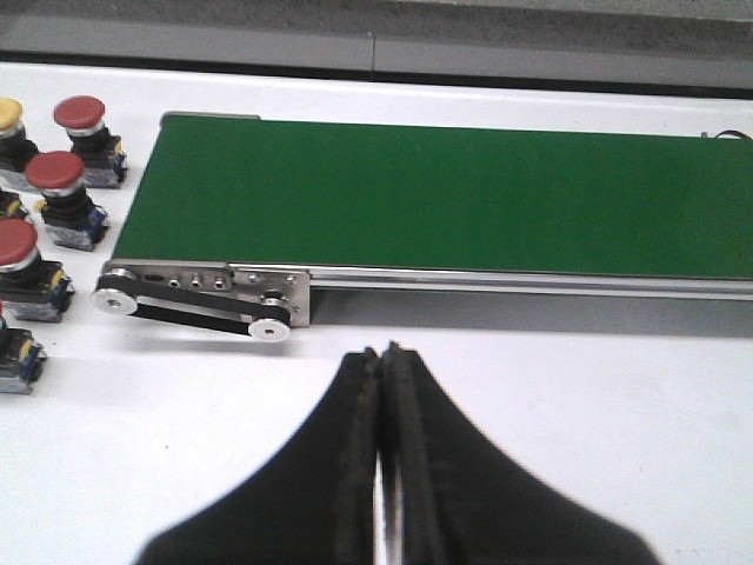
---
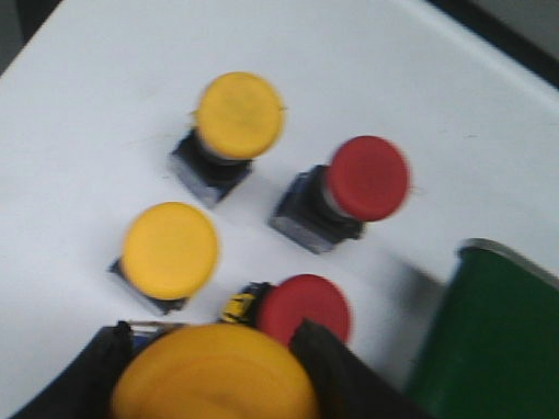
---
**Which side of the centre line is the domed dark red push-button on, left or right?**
Right.

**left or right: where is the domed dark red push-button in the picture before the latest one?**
Left.

